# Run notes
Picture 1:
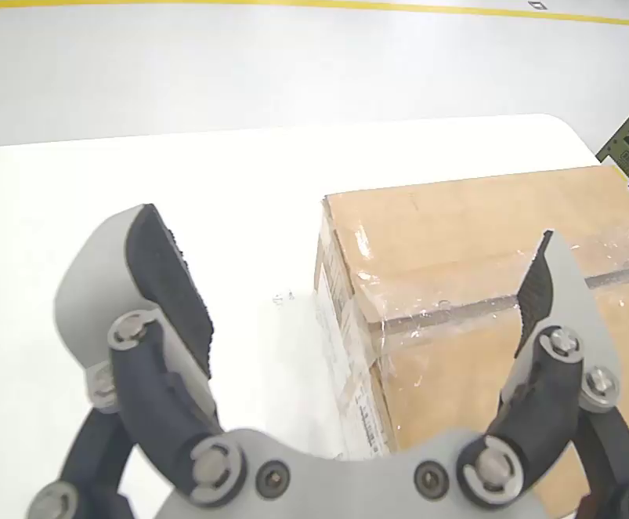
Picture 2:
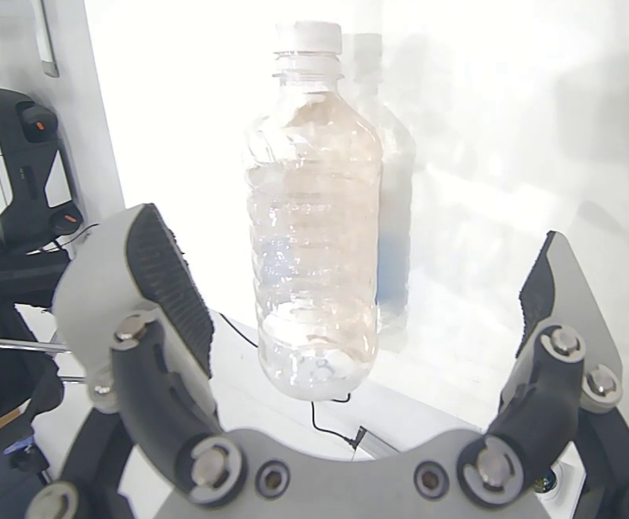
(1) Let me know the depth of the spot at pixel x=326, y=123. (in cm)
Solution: Depth: 15.7 centimeters.
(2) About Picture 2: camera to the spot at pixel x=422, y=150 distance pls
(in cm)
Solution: The spot at pixel x=422, y=150 sits about 17.2 centimeters away.
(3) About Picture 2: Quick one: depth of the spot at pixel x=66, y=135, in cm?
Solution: 157.9 centimeters.
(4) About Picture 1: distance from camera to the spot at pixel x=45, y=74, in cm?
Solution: It's about 144.6 centimeters away.
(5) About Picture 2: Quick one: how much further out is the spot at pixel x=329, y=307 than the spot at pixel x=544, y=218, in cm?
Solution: Close to 3.2 centimeters.
